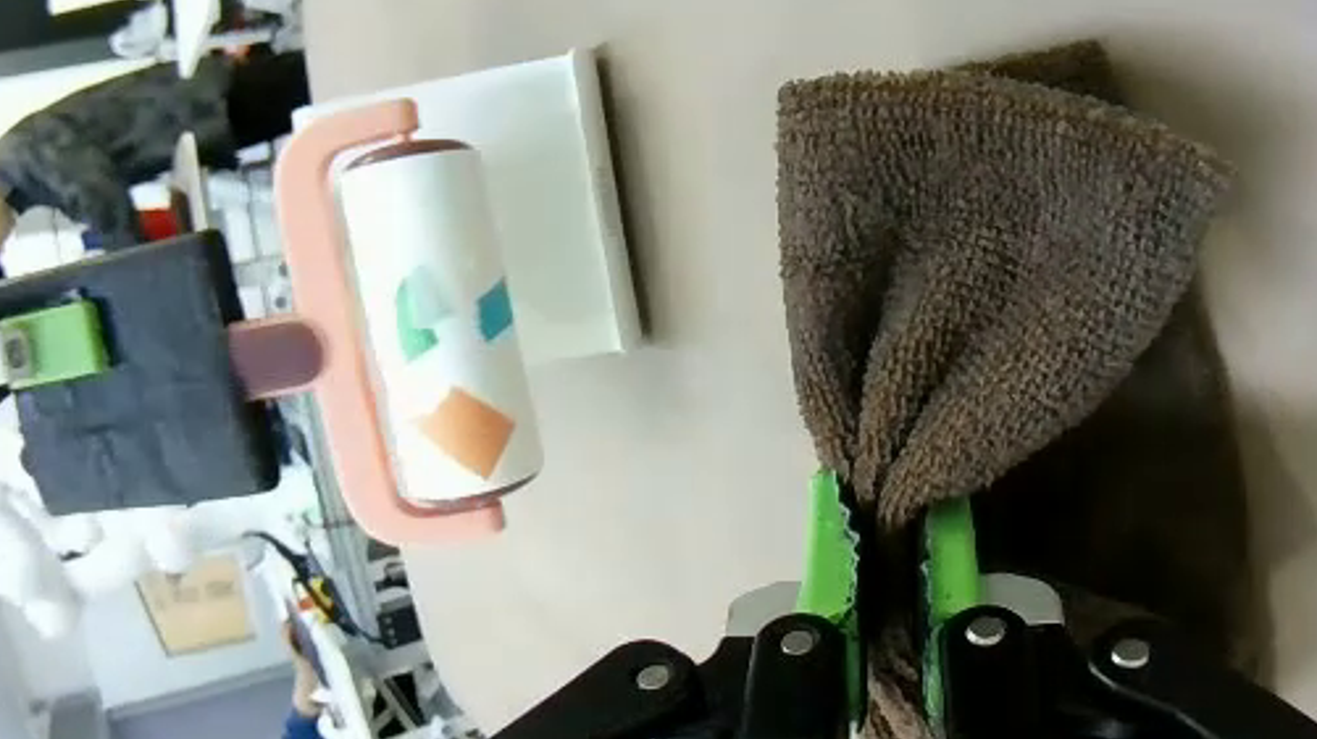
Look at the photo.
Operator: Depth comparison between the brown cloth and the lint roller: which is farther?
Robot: the lint roller
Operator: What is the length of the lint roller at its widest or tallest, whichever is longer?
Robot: 0.128 m
